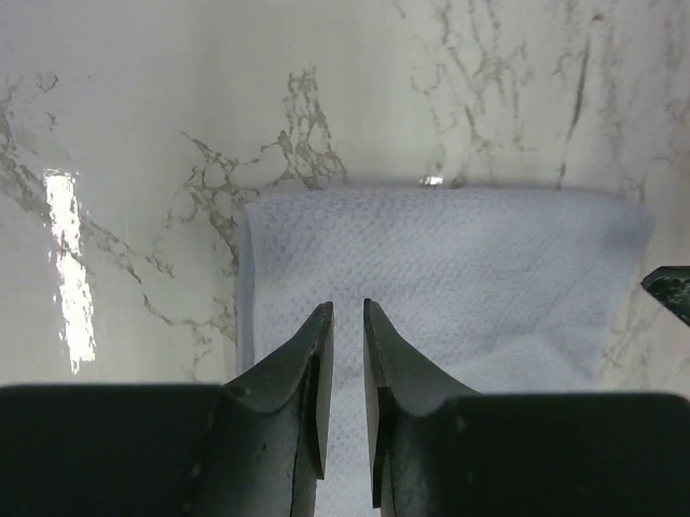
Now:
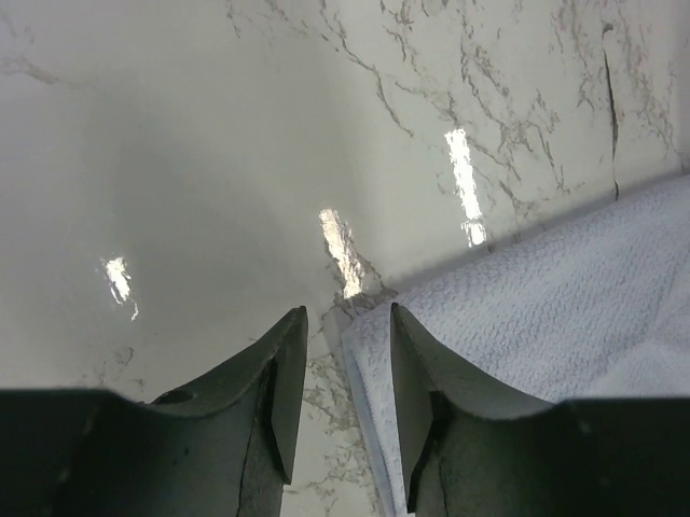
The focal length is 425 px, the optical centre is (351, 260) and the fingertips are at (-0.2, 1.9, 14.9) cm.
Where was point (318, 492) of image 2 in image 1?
[194, 335]
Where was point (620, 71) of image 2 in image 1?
[596, 63]
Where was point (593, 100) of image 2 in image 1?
[567, 77]
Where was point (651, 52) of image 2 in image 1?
[626, 61]
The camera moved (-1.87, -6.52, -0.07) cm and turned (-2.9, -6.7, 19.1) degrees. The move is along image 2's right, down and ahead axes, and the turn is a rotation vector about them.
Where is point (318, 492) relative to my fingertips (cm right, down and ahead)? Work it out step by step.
In image 1: (194, 335)
Lens distortion: small
With the camera's turn undone = (194, 335) rotated by (2.9, 6.7, -19.1) degrees = (277, 349)
Disparity in y = 349 - 492 = -143 px
Pixels from centre = 349 - 260 = 89 px
Depth = (focal length * move down - pixels from centre * move ahead) / disparity = (425 * (-6.52) - 89 * (-0.07)) / (-143) = (-2771 - (-6.23)) / (-143) = -2764.77 / (-143) = 19.3 cm
Right of the camera ~ -1.5 cm
Down from the camera ~ 10.7 cm
From the fingertips = (right, down, depth) - fingertips = (-1.5, 10.7, 19.3) - (-0.2, 1.9, 14.9) = (-1.3, 8.8, 4.4) cm
Between the fingers? no
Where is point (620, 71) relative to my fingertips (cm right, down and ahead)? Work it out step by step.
In image 1: (596, 63)
Lens distortion: small
With the camera's turn undone = (596, 63) rotated by (2.9, 6.7, -19.1) degrees = (583, -65)
Disparity in y = -65 - 71 = -136 px
Pixels from centre = -65 - 260 = -325 px
Depth = (focal length * move down - pixels from centre * move ahead) / disparity = (425 * (-6.52) - (-325) * (-0.07)) / (-136) = (-2771 - 22.75) / (-136) = -2793.75 / (-136) = 20.5 cm
Right of the camera ~ 13.2 cm
Down from the camera ~ -9.3 cm
From the fingertips = (right, down, depth) - fingertips = (13.2, -9.3, 20.5) - (-0.2, 1.9, 14.9) = (13.4, -11.2, 5.6) cm
Between the fingers? no
